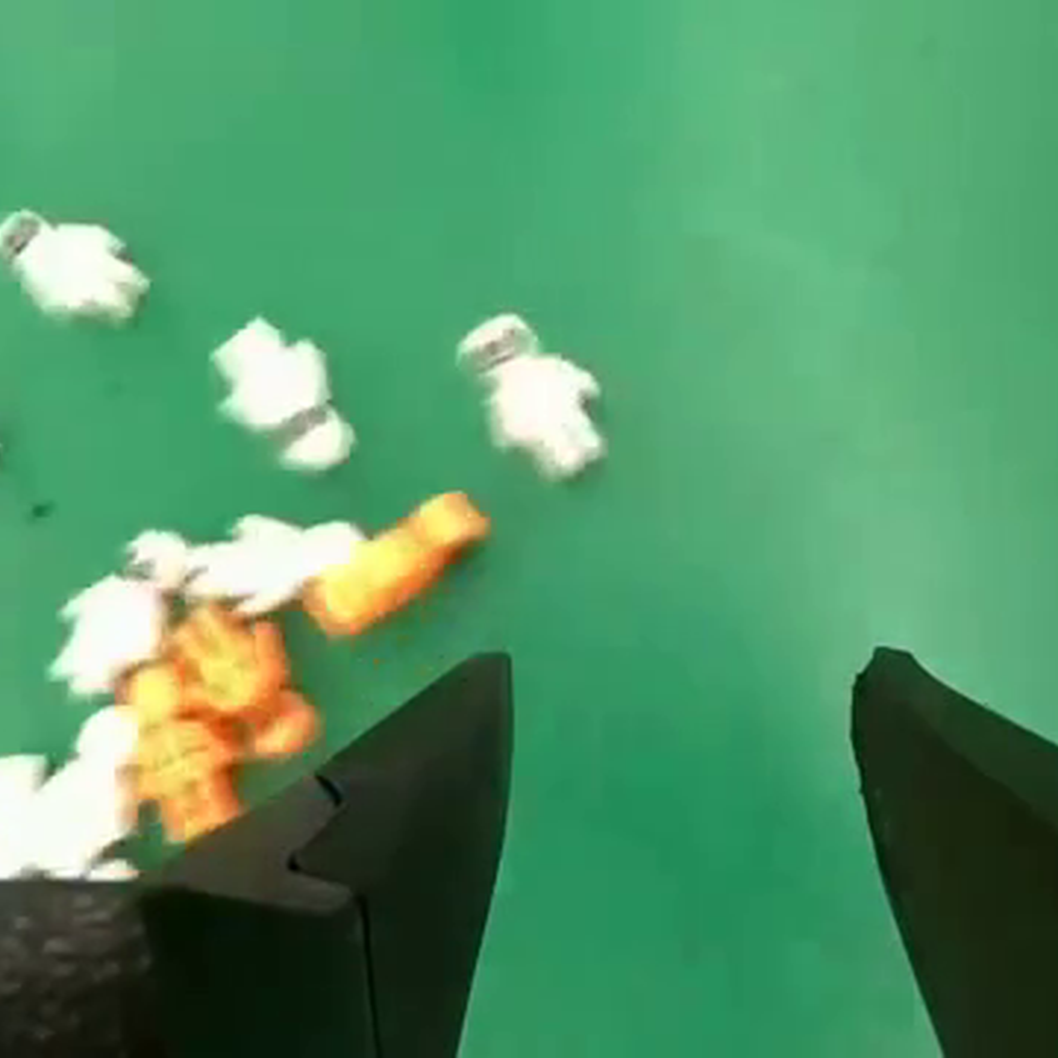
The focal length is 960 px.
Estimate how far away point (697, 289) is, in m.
0.203
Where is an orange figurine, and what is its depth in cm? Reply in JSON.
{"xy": [371, 586], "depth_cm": 18.7}
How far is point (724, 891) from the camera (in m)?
0.186
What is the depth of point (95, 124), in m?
0.232
